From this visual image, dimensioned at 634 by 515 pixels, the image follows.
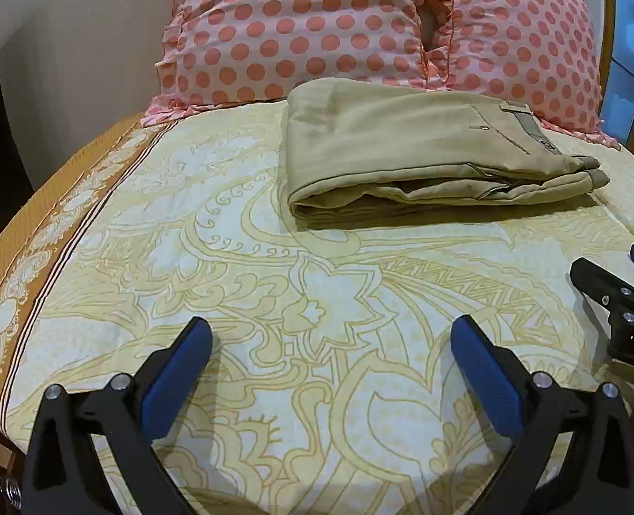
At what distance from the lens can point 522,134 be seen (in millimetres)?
240

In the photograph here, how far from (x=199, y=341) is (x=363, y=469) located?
0.249 ft

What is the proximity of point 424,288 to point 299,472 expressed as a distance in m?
0.099

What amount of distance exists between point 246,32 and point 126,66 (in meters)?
0.336

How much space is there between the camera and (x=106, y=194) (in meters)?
0.218

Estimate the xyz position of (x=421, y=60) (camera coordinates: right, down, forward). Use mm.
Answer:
(168, -319, 364)

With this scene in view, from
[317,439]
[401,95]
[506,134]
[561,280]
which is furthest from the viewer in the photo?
[401,95]

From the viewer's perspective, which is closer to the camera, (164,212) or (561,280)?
(561,280)

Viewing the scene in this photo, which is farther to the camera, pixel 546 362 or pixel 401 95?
pixel 401 95

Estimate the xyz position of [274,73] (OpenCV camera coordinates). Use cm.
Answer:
(-6.6, -26.4, 35.2)

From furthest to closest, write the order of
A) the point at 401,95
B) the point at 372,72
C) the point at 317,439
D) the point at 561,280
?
the point at 372,72, the point at 401,95, the point at 561,280, the point at 317,439

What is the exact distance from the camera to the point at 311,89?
0.896 feet

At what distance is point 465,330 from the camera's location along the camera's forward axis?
0.315 ft

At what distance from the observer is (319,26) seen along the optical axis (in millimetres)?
316

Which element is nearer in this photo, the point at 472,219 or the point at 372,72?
the point at 472,219

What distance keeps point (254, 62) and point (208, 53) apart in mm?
77

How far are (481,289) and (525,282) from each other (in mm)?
31

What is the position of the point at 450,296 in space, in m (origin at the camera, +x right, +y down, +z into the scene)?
(0.064, 0.019, 0.127)

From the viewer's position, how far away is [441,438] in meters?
0.082

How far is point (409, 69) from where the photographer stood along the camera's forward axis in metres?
0.357

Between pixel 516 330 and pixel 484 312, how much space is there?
19mm

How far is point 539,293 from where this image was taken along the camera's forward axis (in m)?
0.120

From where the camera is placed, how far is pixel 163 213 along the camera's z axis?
0.609 ft
